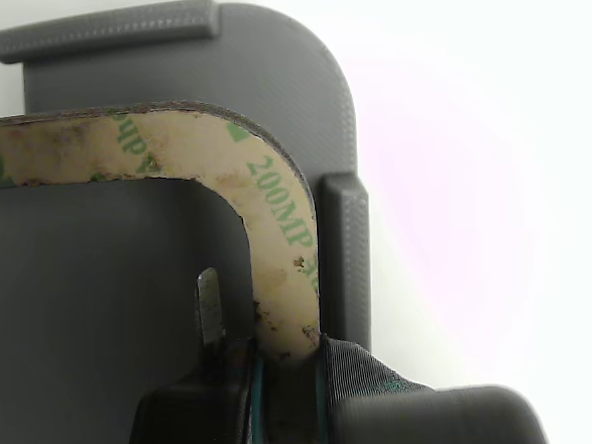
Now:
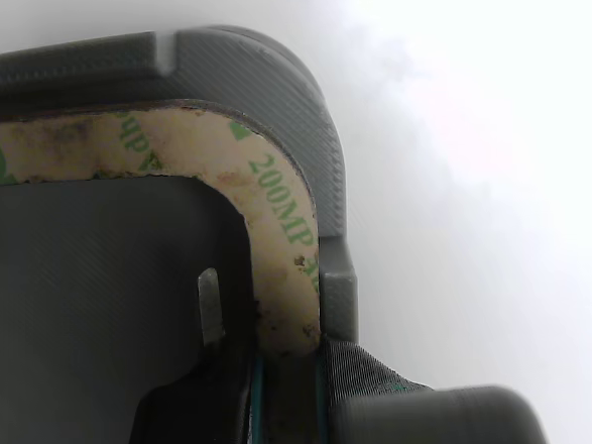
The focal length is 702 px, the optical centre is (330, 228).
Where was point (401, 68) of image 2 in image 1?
[402, 46]
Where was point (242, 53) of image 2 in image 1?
[274, 21]
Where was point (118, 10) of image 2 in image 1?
out of view
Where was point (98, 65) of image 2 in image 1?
[159, 23]
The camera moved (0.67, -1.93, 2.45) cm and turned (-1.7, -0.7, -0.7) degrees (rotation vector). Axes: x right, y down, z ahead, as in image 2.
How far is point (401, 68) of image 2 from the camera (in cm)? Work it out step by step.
Match in image 1: (402, 46)
Lens distortion: too large to triangulate
Depth by eye ≈ 18.4 cm
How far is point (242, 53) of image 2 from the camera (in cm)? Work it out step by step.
Match in image 1: (274, 21)
Lens distortion: too large to triangulate
Depth by eye ≈ 13.2 cm
